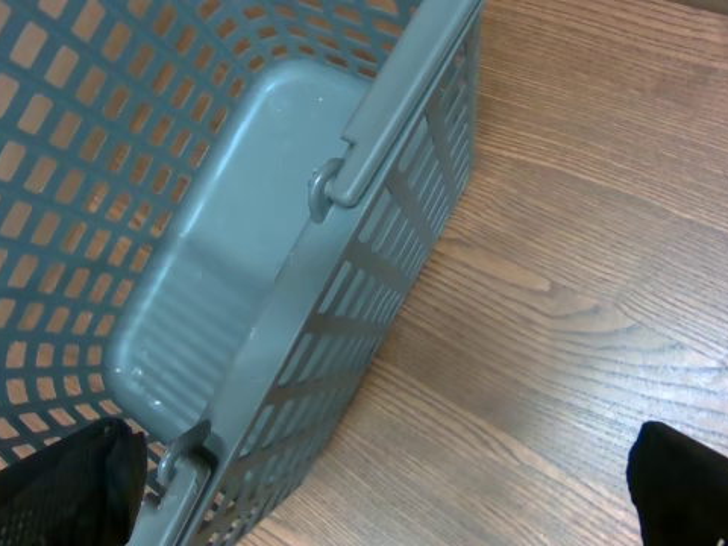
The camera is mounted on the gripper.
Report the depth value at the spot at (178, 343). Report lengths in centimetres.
around 46.1 cm

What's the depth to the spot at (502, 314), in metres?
around 0.395 m

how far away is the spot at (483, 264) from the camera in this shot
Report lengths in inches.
around 16.0 in

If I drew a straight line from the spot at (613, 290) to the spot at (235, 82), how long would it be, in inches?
around 14.4 in

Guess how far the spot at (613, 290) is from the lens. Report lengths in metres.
around 0.373 m

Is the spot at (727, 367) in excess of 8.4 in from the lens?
yes

